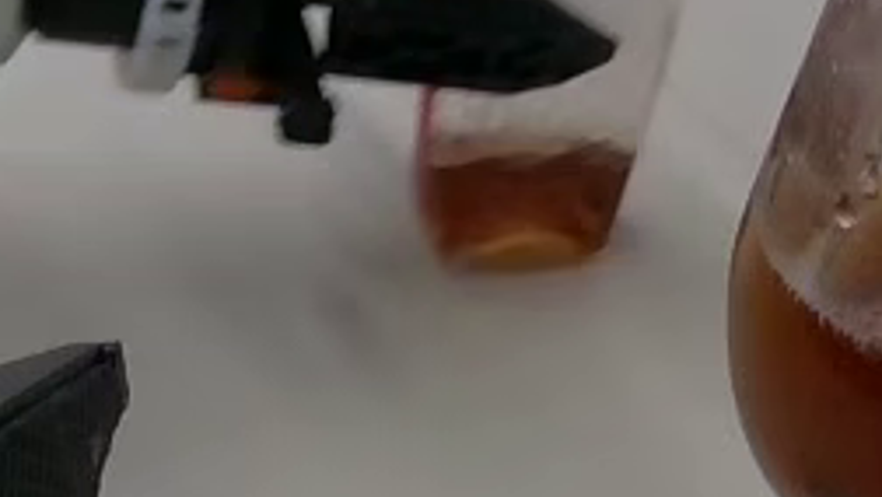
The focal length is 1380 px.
wondering how long the drink at (505, 211) is
[A] 3.4 cm [B] 8.6 cm [C] 5.4 cm [D] 2.2 cm
Answer: [C] 5.4 cm
